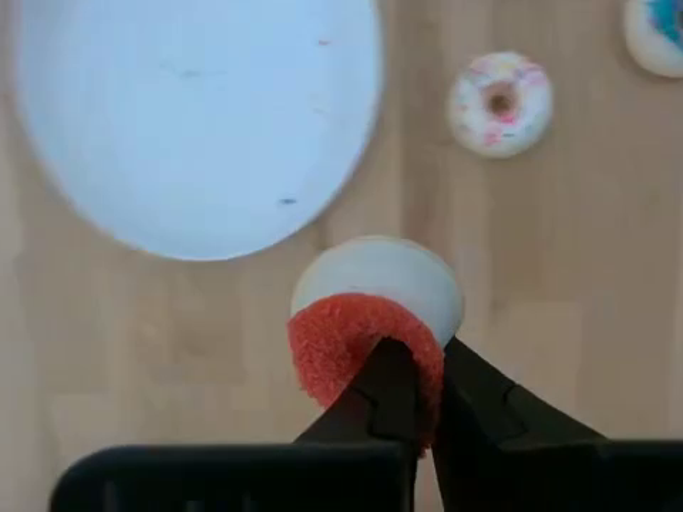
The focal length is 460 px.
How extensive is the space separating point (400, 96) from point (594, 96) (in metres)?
0.10

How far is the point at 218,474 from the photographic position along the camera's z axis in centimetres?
3.5

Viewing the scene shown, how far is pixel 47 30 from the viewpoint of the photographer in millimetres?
254

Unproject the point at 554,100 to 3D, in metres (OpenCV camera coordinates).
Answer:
(0.108, -0.079, 0.227)

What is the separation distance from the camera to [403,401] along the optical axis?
6.8 centimetres

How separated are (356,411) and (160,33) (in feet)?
0.83

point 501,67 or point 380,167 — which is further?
point 380,167

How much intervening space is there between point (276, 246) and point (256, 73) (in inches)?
3.68

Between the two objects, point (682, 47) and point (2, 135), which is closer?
point (682, 47)

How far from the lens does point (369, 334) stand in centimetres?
9.3

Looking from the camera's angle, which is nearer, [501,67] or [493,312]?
[501,67]

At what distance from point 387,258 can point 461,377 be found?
0.03 metres

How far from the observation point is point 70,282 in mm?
295

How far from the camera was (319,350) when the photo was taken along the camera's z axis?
9.8cm

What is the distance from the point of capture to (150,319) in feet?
0.95

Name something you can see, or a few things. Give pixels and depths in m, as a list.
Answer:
- red donut (352, 342): 0.095 m

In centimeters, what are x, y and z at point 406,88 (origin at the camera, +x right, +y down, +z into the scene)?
(3.4, -8.7, 24.0)

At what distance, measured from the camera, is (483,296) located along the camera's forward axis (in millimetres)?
248
